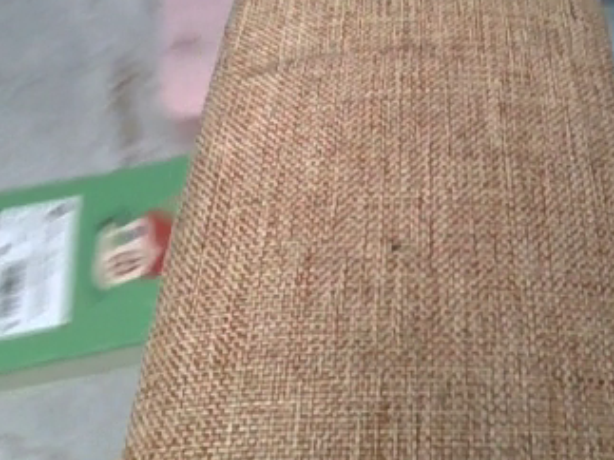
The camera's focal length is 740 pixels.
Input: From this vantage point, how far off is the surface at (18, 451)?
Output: Around 26.0 cm.
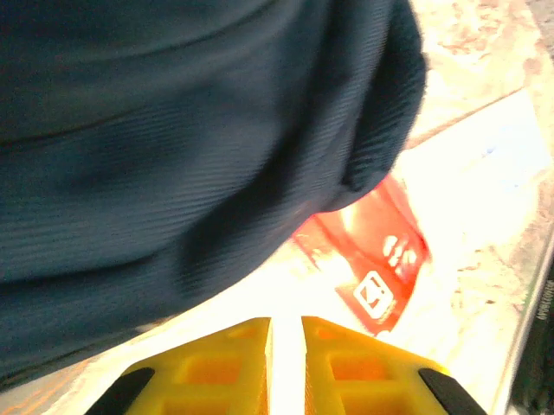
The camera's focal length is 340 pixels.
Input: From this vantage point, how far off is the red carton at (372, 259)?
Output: Around 19.2 cm.
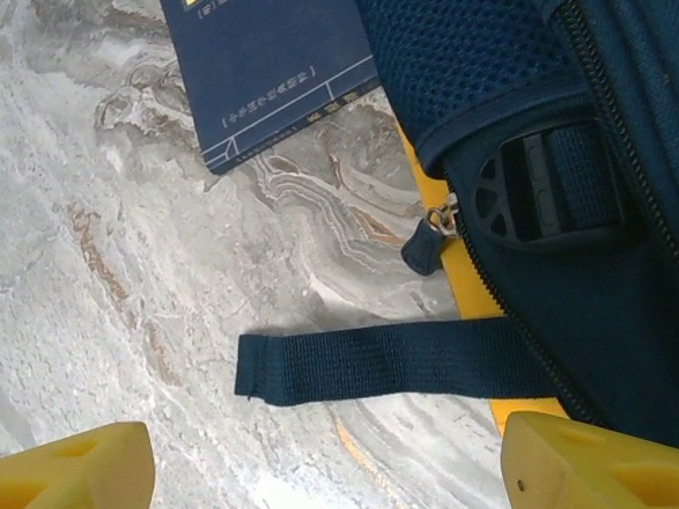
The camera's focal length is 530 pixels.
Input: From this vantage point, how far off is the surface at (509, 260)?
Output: Around 13.3 cm.
